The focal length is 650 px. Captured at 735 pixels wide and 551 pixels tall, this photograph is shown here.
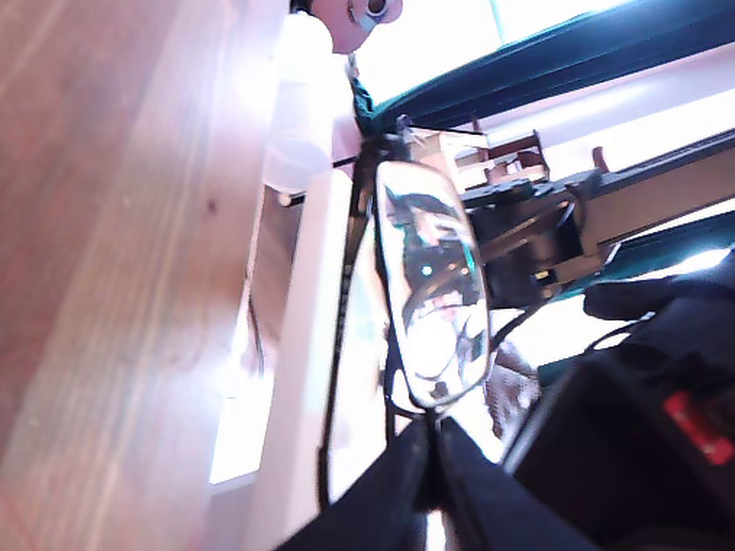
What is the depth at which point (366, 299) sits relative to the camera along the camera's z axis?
1.505 ft

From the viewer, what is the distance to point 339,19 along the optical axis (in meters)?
3.234

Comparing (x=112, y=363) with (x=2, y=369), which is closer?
(x=2, y=369)

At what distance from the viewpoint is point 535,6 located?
3.551 m

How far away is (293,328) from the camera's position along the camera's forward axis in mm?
369

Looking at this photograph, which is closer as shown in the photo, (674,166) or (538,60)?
(674,166)

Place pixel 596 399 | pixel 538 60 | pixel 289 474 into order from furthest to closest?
pixel 538 60
pixel 289 474
pixel 596 399

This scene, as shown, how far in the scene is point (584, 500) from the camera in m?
0.172

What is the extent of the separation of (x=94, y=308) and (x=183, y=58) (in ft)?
0.510

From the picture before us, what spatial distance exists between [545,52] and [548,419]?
142.90 inches

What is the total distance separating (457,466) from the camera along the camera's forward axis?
10.6 centimetres

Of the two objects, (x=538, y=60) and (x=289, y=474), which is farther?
(x=538, y=60)

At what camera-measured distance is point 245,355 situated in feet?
0.986

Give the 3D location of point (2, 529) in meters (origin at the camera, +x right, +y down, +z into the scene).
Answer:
(-0.089, 0.062, 0.164)

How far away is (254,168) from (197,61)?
60mm

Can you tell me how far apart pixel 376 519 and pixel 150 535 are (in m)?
0.148

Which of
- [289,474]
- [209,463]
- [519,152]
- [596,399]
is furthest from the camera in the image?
[519,152]

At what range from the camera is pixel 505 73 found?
356.6 centimetres

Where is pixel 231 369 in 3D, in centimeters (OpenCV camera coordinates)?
(-5.8, 4.0, 28.5)

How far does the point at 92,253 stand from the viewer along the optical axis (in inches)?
8.78

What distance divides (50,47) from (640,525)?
238mm

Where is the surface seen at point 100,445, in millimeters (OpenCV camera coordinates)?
(-80, 51, 202)

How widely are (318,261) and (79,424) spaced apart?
225mm
